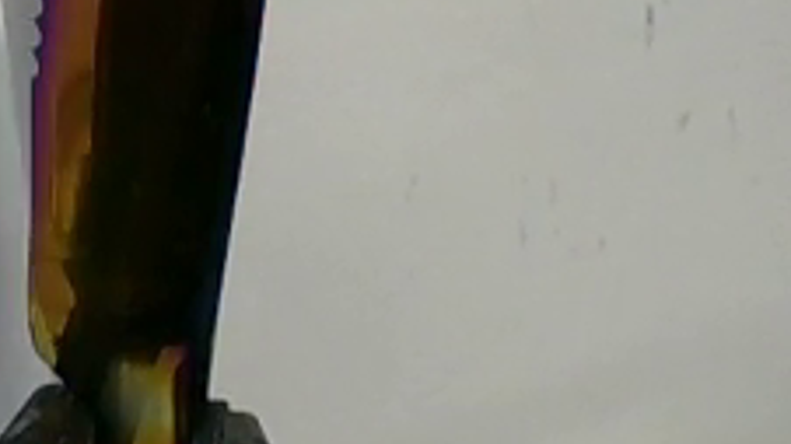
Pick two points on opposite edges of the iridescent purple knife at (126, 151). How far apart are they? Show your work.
Real size ≈ 1.9 cm
Opposite edges: (37, 142), (238, 163)
Apparent size = sqrt((238 - 37)^2 + (163 - 142)^2) = 202 px
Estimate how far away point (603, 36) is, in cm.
33.4
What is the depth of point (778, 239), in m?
0.388
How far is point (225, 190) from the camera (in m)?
0.131
